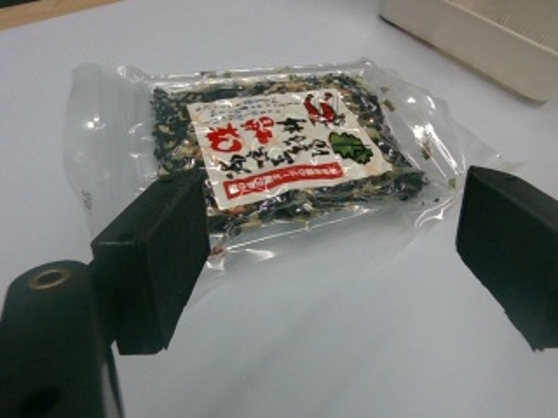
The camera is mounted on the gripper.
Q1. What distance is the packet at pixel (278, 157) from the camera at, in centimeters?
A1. 25.1 centimeters

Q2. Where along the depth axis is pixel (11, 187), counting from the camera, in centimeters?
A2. 23.8 centimeters

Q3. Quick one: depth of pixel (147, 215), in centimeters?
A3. 8.2 centimeters

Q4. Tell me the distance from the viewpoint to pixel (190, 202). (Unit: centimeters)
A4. 9.5 centimeters

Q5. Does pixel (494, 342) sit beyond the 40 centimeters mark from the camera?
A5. No

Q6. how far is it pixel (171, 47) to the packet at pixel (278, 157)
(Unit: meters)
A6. 0.173 meters

